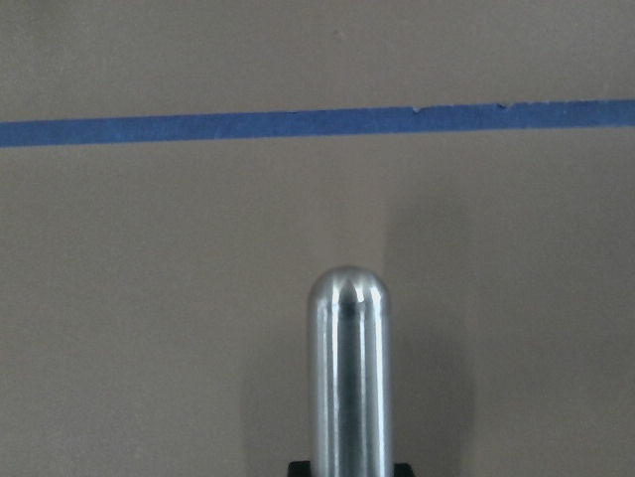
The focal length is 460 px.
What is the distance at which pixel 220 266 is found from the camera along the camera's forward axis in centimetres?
17.8

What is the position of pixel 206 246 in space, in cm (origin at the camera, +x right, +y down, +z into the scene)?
(-4.3, 0.2, 17.8)

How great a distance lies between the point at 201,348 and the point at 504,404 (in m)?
0.116

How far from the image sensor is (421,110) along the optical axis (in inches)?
6.82

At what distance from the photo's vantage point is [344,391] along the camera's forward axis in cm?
16.1

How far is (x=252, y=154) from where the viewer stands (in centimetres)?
17.7

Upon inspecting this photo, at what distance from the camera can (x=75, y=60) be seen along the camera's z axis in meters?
0.181

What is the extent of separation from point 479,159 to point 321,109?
0.203 feet

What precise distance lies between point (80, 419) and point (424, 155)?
0.169 meters

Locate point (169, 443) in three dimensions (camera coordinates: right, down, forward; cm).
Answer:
(-5.8, 7.9, 18.0)

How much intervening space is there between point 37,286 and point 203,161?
8.3cm

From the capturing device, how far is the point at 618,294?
169 millimetres

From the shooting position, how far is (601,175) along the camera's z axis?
0.170 metres

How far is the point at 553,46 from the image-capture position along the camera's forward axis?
170mm

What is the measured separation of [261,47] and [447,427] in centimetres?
16.0

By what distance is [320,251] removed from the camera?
0.176 meters

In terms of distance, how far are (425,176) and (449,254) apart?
0.101 ft

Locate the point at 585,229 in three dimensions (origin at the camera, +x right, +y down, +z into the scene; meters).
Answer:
(0.099, -0.005, 0.170)
